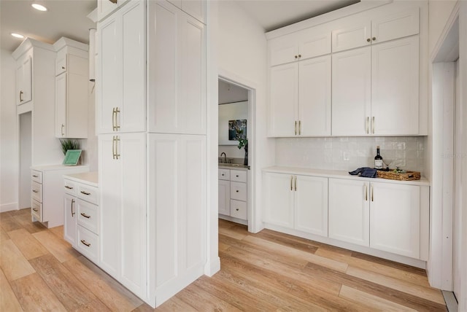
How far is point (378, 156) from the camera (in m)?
2.768
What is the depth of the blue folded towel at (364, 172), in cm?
260.5
